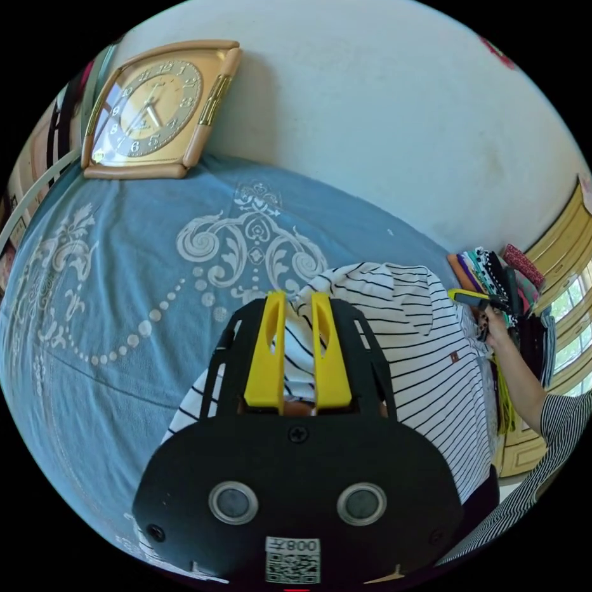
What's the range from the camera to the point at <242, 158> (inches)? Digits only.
21
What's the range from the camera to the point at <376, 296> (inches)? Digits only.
16
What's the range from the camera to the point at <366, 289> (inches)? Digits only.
16
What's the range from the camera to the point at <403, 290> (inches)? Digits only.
18
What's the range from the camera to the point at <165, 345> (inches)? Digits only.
8
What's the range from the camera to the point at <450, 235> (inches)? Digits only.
34
